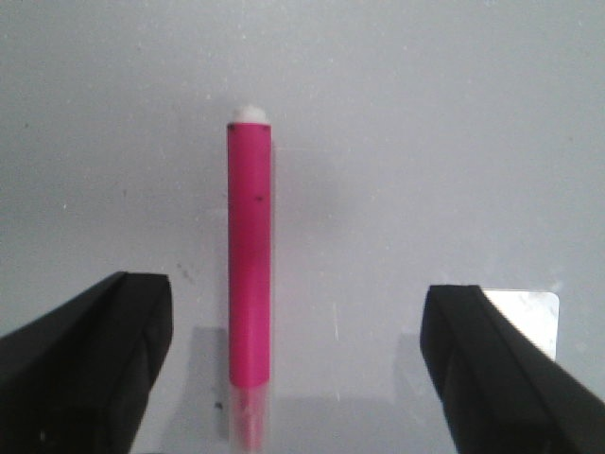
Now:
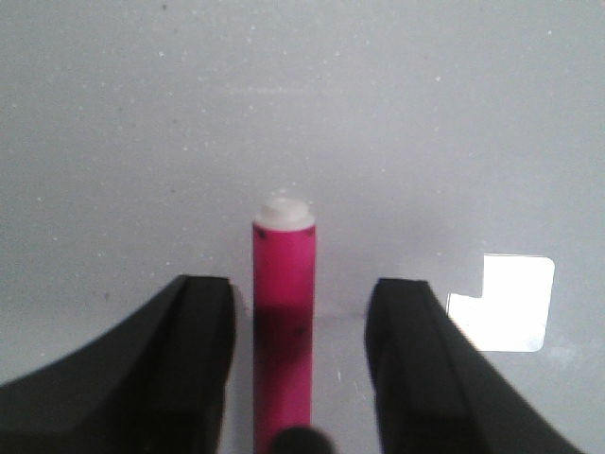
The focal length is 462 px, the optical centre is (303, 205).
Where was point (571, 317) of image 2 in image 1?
[460, 204]
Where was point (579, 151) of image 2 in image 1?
[455, 83]
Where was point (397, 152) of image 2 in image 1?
[329, 85]
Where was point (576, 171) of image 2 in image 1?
[454, 97]
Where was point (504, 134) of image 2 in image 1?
[402, 72]
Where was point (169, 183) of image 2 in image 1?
[171, 109]
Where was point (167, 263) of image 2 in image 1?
[169, 167]
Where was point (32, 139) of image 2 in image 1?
[77, 79]
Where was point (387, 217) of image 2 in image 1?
[324, 131]
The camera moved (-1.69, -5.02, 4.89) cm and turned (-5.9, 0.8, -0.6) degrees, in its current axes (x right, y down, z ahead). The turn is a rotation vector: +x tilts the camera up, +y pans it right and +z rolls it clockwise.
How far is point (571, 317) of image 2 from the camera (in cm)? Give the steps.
Same point in image 1: (460, 204)
Lens distortion: small
Corrected for the turn = (460, 204) rotated by (5.9, -0.8, 0.6) degrees = (454, 158)
Parallax in y = 158 - 317 = -159 px
Pixels from centre = 158 - 205 = -47 px
Depth = (focal length * move down - pixels from centre * move ahead) / parallax = (462 * (-5.02) - (-47) * 4.89) / (-159) = (-2319.24 - (-229.83)) / (-159) = -2089.41 / (-159) = 13.1 cm
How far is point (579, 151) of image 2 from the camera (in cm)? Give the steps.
Same point in image 1: (455, 83)
Lens distortion: small
Corrected for the turn = (455, 83) rotated by (5.9, -0.8, 0.6) degrees = (454, 33)
Parallax in x = 454 - 579 = -125 px
Pixels from centre = 454 - 303 = 151 px
Depth = (focal length * move right - pixels from centre * move ahead) / parallax = (462 * (-1.69) - 151 * 4.89) / (-125) = (-780.78 - 738.39) / (-125) = -1519.17 / (-125) = 12.2 cm
